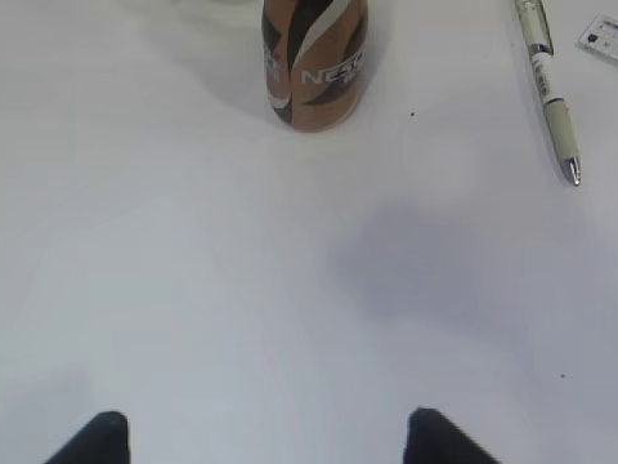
| Up/down (gripper camera) from the tool axis to the white pen | Up |
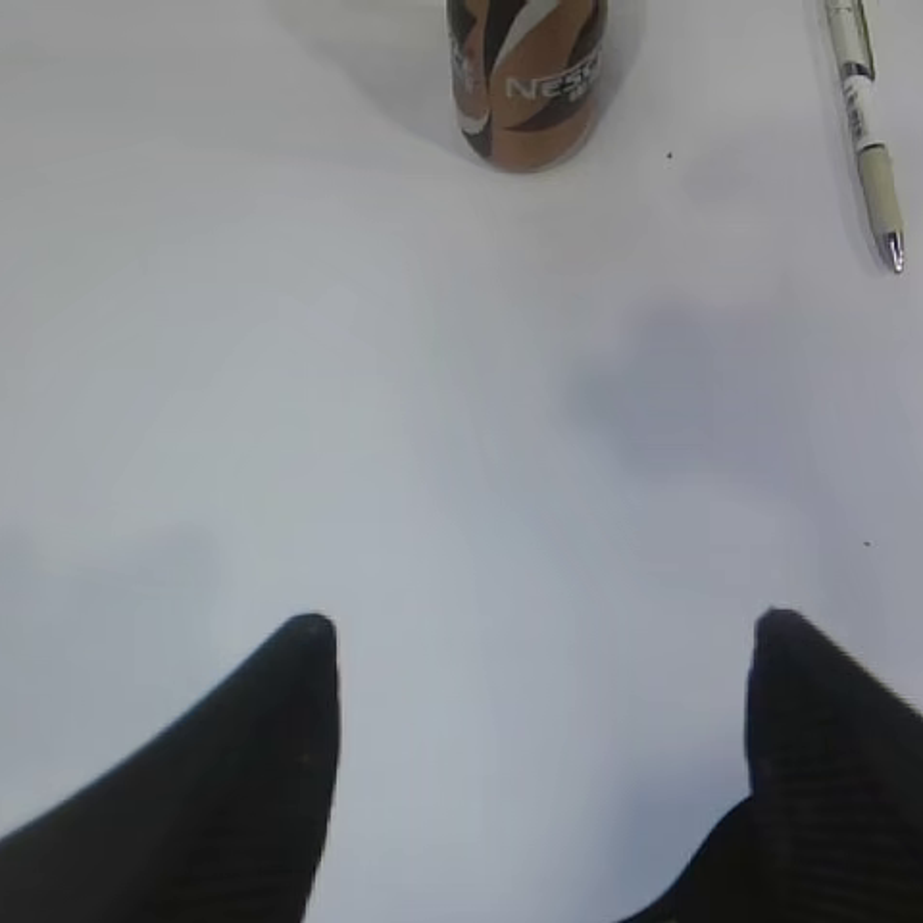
| Up/down (gripper camera) from the tool axis to the brown Nescafe coffee bottle | Up |
